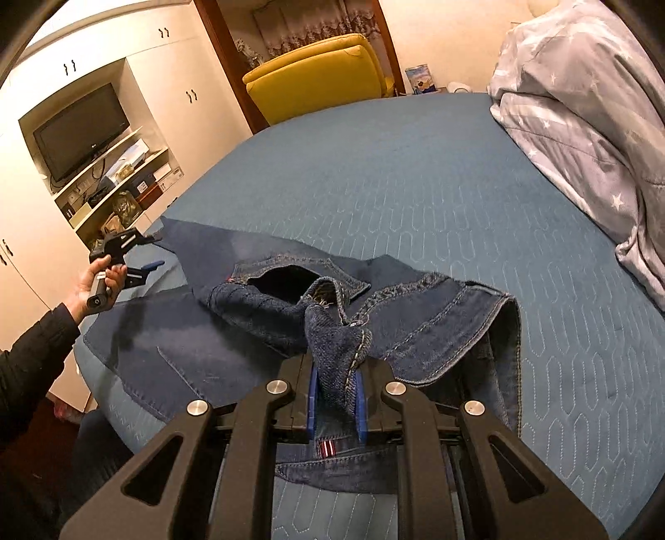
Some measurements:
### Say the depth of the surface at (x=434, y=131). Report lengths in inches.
About 25.5 inches from the camera.

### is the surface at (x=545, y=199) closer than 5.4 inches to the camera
no

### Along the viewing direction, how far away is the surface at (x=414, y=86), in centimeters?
146.9 centimeters from the camera.

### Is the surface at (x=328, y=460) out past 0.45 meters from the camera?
no

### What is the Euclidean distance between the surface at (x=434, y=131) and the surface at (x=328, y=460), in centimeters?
Estimated: 81.7 centimeters.

